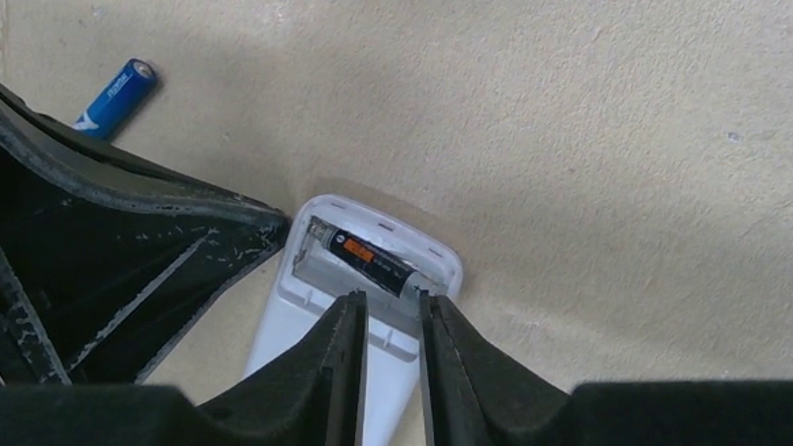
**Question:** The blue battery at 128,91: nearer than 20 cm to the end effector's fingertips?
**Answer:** Yes

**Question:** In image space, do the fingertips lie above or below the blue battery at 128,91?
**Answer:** Below

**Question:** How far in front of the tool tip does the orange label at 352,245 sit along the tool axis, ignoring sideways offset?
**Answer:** ~27 mm

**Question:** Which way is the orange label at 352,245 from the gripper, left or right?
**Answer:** Left

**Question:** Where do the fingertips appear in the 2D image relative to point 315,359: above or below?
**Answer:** Above

